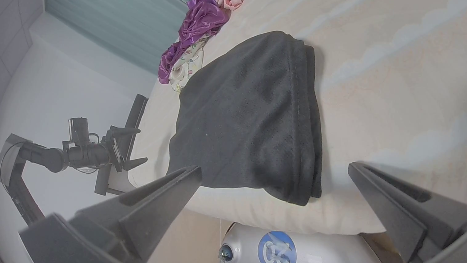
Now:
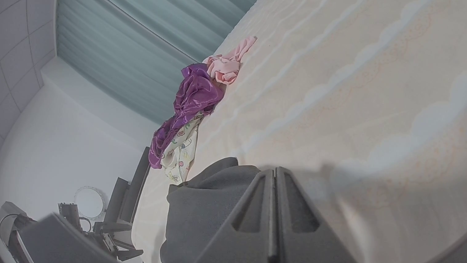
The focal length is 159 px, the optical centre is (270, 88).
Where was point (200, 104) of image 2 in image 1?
[208, 24]
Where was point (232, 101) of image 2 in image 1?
[239, 17]
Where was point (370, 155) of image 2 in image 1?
[331, 10]
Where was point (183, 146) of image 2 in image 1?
[191, 61]
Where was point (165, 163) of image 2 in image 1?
[174, 75]
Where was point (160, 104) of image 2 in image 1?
[154, 51]
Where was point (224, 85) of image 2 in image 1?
[229, 11]
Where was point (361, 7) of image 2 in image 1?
out of view
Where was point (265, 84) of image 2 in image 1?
out of view
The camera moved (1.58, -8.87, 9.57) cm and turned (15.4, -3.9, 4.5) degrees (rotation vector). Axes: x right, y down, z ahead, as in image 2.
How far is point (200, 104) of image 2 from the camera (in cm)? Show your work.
In image 1: (208, 24)
Lens distortion: too large to triangulate
Depth by eye ≈ 37.5 cm
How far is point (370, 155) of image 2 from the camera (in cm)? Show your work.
In image 1: (331, 10)
Lens distortion: too large to triangulate
Depth by eye ≈ 8.2 cm
